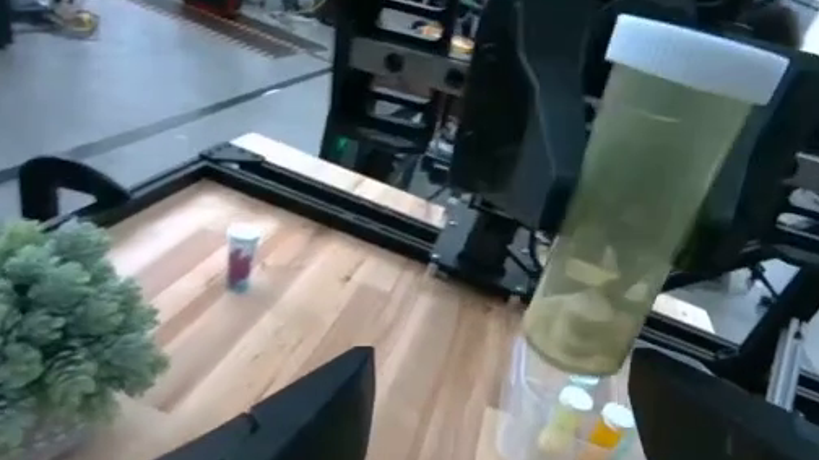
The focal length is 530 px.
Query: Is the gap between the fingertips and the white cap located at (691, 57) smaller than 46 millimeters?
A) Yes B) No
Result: B) No
